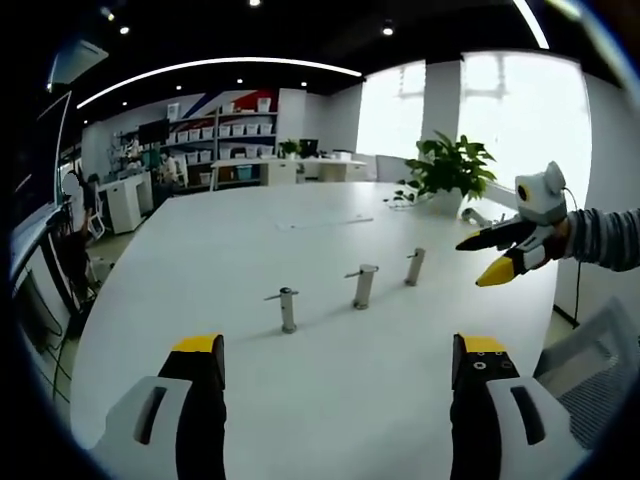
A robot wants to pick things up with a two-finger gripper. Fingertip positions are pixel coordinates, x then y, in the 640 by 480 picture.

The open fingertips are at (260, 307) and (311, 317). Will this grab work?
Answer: Yes

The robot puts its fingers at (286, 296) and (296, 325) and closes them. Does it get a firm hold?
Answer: Yes

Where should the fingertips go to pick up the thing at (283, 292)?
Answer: [[271, 305], [300, 316]]

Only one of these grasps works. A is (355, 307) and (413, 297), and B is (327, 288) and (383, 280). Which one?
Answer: B

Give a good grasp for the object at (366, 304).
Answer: [[353, 280], [373, 293]]

